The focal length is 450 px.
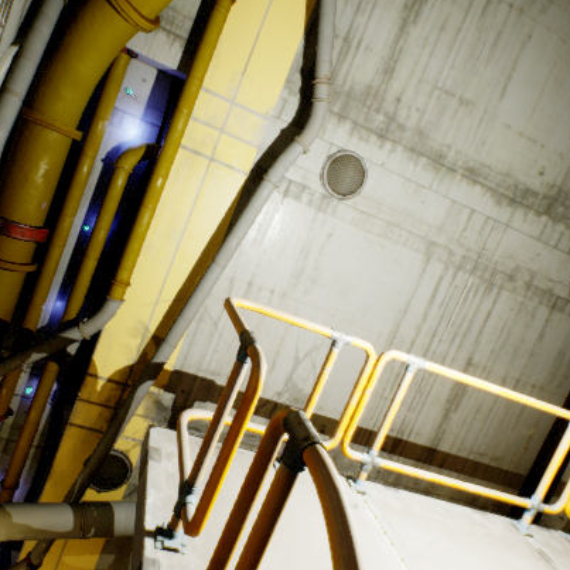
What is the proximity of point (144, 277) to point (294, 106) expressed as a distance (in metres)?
3.71

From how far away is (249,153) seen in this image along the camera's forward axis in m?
7.28

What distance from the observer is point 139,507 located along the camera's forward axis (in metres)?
3.04

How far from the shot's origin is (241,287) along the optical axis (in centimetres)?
774

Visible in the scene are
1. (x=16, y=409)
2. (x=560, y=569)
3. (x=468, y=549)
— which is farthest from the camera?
(x=16, y=409)

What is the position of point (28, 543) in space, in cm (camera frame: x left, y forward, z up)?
(452, 775, -454)

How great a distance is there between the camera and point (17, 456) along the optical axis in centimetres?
740

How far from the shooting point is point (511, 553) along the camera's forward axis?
439 cm

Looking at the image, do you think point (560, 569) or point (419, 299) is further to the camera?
point (419, 299)

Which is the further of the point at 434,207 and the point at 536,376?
the point at 536,376

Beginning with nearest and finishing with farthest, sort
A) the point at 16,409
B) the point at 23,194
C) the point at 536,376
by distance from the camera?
the point at 23,194
the point at 16,409
the point at 536,376

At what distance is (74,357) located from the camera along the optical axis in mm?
7683

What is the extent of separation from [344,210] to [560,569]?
5.44 metres

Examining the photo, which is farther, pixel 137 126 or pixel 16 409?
pixel 16 409

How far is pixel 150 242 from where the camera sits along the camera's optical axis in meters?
7.17

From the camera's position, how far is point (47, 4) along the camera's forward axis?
5.59 m

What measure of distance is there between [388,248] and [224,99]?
150 inches

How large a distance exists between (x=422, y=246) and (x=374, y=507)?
5.37 metres

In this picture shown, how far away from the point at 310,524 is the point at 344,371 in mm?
5231

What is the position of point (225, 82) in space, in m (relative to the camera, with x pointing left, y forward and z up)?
(0.95, 6.94, 3.17)

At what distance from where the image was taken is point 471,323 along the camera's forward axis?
29.9ft

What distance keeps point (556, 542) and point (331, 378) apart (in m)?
4.15

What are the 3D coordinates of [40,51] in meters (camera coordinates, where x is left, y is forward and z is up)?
(3.22, 5.61, 3.06)
